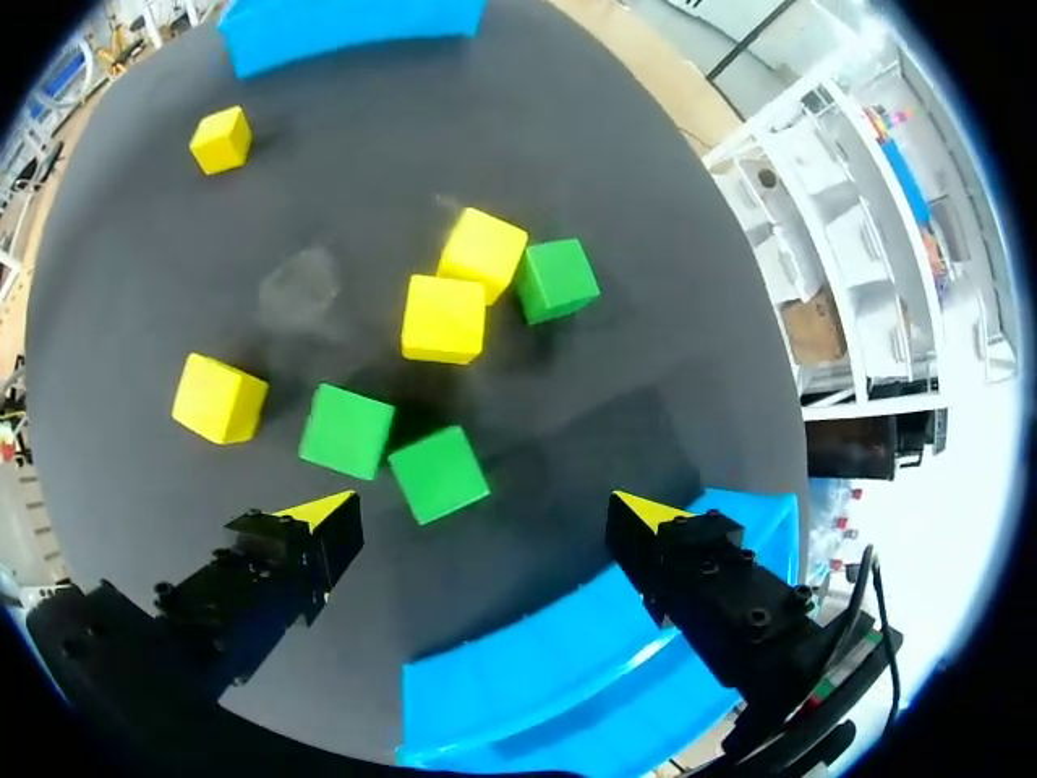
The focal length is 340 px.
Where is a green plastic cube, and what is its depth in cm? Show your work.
Location: (438, 472)
Edge pixels: (401, 492), (475, 457)
Span in pixels = √((475 − 401)² + (492 − 457)²) = 82 px
Physical span ≈ 3.0 cm
Depth = focal length × physical span / span in pixels = 340 × 3.0 / 82 = 12.4 cm
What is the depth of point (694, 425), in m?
0.181
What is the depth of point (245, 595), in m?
0.039
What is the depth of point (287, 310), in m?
0.140
